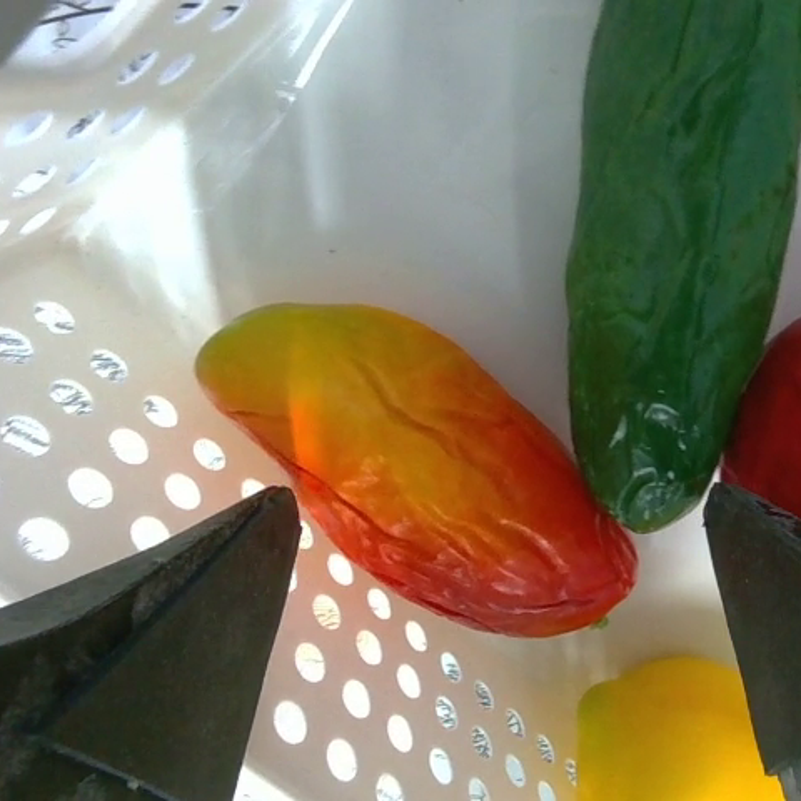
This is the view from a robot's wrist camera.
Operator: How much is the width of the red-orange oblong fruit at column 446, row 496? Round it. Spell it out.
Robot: Five centimetres.
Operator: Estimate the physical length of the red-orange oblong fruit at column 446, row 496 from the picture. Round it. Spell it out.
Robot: Ten centimetres.
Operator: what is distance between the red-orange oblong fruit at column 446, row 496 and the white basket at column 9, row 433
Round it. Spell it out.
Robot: Eight centimetres.
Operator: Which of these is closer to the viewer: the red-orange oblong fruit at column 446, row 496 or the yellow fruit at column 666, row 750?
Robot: The red-orange oblong fruit.
